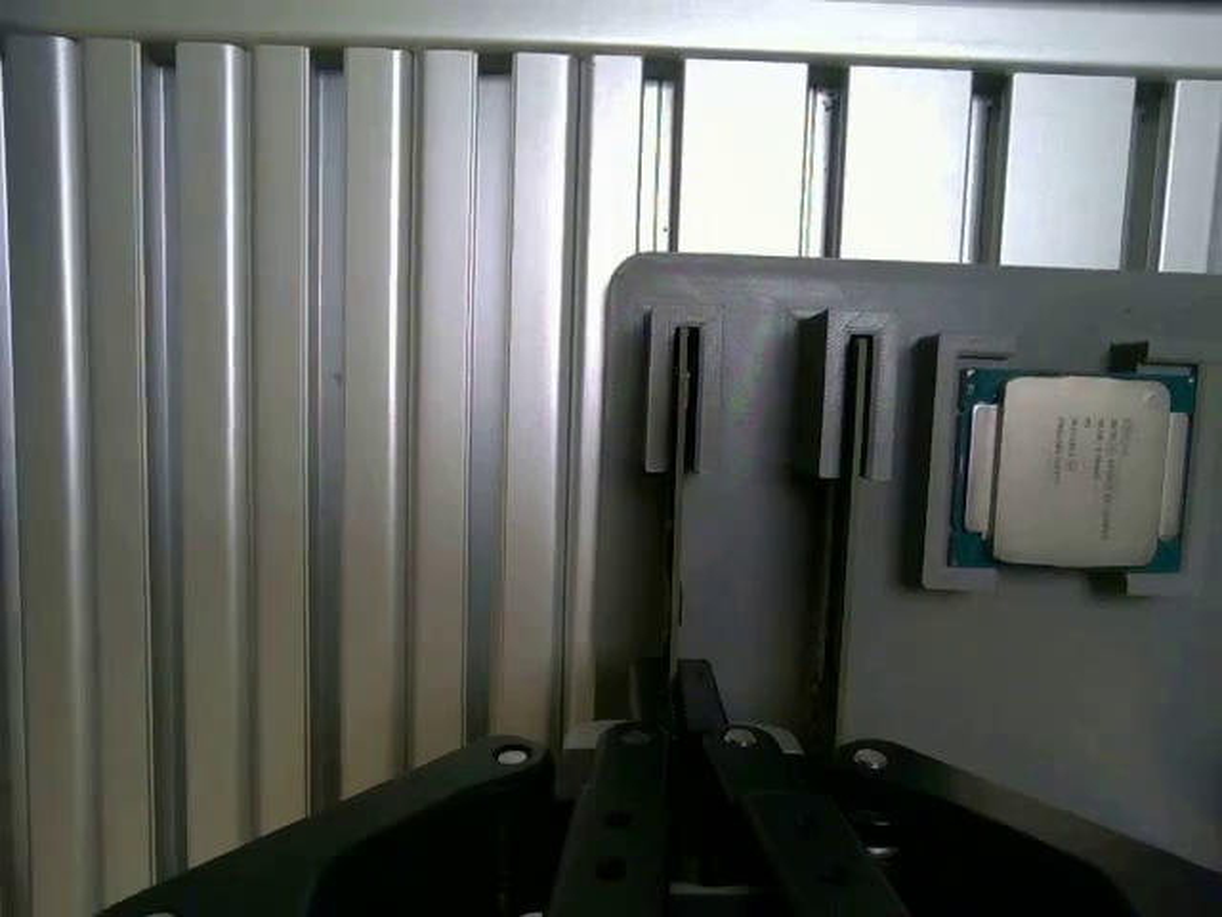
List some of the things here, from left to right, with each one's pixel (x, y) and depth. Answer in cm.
- silver computer processor: [1081, 459]; 16.5 cm
- gray plastic tray: [1100, 700]; 18.3 cm

